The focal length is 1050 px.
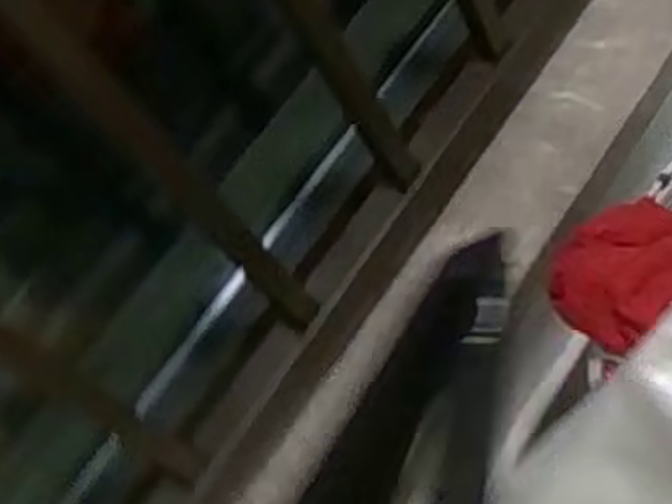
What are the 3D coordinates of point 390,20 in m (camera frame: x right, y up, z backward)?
(0.042, 0.166, -0.778)

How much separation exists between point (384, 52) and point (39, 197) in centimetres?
26.6

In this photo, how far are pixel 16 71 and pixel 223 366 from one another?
26.4 cm

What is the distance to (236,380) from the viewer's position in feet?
2.542

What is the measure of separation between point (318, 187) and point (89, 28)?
0.705ft

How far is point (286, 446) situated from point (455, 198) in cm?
23.0

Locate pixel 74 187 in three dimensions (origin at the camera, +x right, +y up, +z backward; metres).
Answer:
(-0.140, 0.035, -0.648)

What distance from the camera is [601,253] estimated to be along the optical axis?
65.6cm

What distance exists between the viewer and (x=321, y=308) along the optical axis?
776 millimetres

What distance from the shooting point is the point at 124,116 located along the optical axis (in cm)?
61.6

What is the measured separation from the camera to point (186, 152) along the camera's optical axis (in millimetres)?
691

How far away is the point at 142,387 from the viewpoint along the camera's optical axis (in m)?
0.744

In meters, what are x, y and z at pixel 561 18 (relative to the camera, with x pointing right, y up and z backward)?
(0.184, 0.193, -0.858)

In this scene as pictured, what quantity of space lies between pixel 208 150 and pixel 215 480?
0.732 feet

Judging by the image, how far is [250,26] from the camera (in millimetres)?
689

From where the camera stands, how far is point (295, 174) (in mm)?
768

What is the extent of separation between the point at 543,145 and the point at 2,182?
1.321ft

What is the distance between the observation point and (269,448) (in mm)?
783
